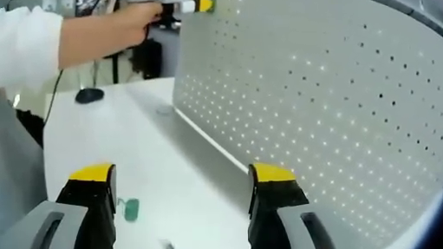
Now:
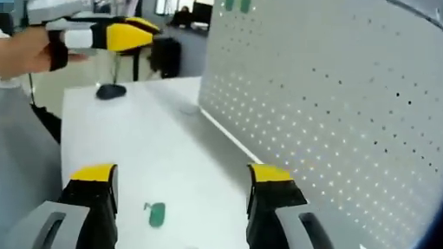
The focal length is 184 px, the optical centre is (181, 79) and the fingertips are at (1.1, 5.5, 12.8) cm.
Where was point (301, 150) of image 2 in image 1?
[279, 152]
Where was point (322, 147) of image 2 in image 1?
[300, 149]
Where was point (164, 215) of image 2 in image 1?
[138, 210]
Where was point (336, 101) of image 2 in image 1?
[314, 102]
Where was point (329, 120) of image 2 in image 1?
[308, 122]
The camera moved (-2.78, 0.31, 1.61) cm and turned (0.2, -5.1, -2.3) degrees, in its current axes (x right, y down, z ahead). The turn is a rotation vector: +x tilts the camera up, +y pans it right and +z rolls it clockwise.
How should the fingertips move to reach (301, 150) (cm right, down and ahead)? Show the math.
In image 1: (279, 152)
Lens distortion: too large to triangulate
Depth: about 26.0 cm
Right of the camera: about 21.3 cm
Down from the camera: about 12.6 cm
From the fingertips = (right, down, depth) - fingertips = (21.3, 12.6, 26.0) - (1.1, 5.5, 12.8) = (20.2, 7.1, 13.2) cm
Between the fingers? no
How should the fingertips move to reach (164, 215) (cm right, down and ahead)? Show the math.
In image 1: (138, 210)
Lens distortion: too large to triangulate
Depth: about 22.1 cm
Right of the camera: about -2.6 cm
Down from the camera: about 20.3 cm
From the fingertips = (right, down, depth) - fingertips = (-2.6, 20.3, 22.1) - (1.1, 5.5, 12.8) = (-3.7, 14.8, 9.3) cm
Between the fingers? no
